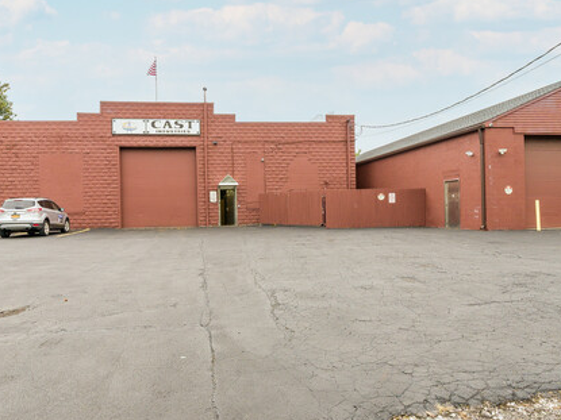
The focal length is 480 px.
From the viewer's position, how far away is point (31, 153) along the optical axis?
24179 millimetres

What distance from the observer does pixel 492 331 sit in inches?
216

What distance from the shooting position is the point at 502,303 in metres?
6.90

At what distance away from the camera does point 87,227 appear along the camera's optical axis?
25.0 meters

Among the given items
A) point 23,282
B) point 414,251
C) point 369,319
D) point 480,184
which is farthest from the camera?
point 480,184

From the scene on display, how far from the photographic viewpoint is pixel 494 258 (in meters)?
11.6

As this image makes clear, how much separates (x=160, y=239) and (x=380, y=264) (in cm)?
963

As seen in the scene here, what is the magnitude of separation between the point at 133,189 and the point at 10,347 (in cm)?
2146

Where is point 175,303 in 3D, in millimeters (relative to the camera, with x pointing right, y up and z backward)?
(-1541, -1351, -6902)

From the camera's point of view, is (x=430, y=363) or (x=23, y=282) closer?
(x=430, y=363)

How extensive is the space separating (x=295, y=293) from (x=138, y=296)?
244 centimetres

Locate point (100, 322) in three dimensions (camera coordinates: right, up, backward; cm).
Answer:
(-224, -139, -585)

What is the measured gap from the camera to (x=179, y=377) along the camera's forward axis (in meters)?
4.11

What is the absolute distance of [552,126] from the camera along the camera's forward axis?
69.8ft

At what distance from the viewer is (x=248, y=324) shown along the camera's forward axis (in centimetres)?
581

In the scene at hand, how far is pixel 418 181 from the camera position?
26126 millimetres

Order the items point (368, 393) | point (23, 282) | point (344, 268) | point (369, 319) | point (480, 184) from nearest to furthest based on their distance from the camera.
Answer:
1. point (368, 393)
2. point (369, 319)
3. point (23, 282)
4. point (344, 268)
5. point (480, 184)

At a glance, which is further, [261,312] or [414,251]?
[414,251]

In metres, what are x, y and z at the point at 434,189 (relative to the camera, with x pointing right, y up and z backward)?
(7.61, 1.01, -24.48)

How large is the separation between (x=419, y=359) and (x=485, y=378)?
605mm

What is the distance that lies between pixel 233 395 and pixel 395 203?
72.3ft

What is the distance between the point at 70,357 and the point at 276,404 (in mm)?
2251
